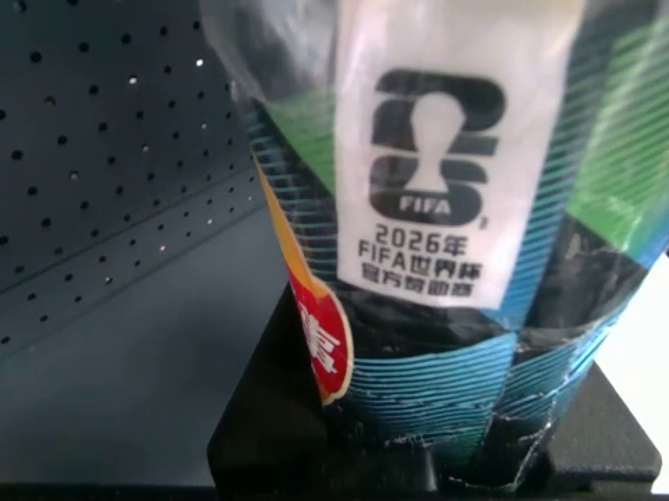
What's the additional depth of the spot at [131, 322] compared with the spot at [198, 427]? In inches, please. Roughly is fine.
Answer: Approximately 2 inches
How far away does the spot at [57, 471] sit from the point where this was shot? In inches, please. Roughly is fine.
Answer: Approximately 11 inches
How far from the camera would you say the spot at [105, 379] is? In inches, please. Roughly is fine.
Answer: Approximately 13 inches
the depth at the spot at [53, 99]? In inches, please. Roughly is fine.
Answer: Approximately 10 inches
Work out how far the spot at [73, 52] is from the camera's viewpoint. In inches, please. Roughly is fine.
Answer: Approximately 10 inches
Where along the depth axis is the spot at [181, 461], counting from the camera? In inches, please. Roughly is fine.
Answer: Approximately 11 inches
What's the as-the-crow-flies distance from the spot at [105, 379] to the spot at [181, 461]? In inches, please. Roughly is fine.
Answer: Approximately 3 inches
